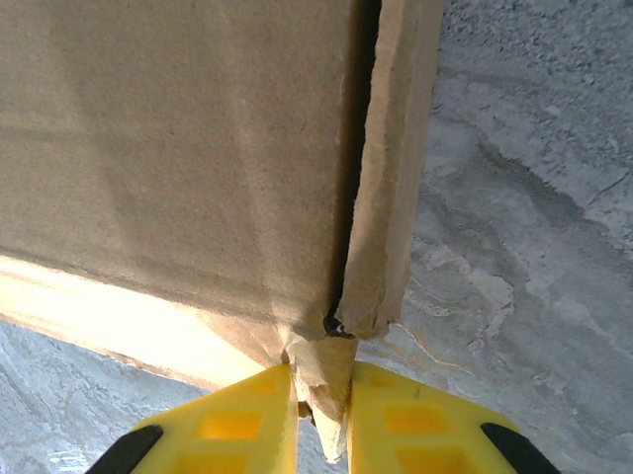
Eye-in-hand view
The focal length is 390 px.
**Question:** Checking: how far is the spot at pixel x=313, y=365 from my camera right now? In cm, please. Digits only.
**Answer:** 8.6

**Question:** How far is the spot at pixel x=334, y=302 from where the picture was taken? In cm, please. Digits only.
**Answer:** 8.3

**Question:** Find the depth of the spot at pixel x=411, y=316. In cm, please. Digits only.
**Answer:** 11.4

